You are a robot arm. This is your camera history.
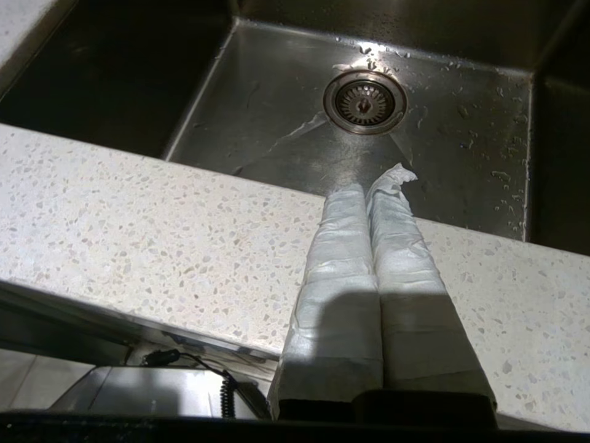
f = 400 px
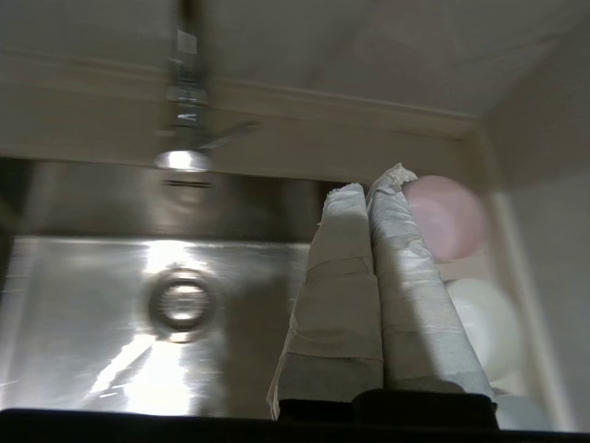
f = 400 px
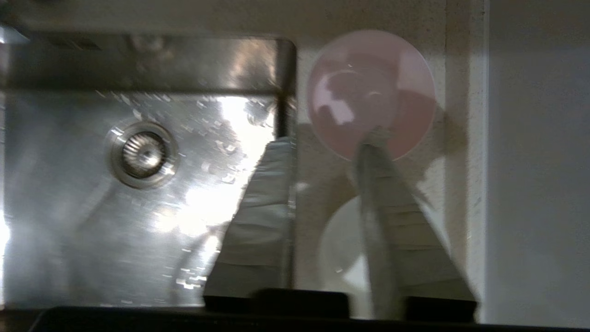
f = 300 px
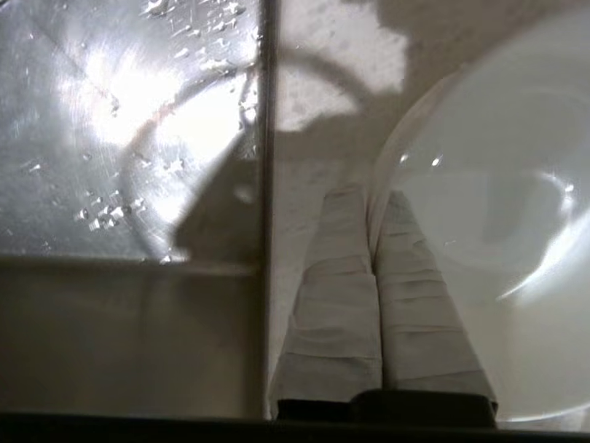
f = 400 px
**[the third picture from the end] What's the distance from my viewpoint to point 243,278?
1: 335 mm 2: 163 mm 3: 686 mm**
3

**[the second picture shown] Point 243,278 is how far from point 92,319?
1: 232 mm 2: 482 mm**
1

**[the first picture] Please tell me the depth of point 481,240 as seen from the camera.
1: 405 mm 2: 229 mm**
2

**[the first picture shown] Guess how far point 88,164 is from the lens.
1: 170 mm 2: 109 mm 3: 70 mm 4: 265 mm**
4

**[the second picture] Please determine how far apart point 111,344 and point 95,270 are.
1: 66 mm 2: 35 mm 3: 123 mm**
3

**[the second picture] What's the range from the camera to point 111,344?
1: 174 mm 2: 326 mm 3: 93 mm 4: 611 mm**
4

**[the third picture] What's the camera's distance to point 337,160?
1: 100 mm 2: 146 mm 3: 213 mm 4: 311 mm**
4

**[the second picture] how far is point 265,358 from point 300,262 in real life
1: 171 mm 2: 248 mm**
1

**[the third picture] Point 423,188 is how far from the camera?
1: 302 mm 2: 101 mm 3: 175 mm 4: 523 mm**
1

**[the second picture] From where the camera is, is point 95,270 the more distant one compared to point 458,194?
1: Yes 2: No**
1

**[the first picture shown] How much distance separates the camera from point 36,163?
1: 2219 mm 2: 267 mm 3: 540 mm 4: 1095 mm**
2

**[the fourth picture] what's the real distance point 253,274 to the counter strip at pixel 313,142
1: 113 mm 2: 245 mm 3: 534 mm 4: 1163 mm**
2

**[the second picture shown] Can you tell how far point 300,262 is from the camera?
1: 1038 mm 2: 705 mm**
2

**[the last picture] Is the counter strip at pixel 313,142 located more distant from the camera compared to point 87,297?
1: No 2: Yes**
1

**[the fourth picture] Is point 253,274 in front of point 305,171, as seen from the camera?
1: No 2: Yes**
1

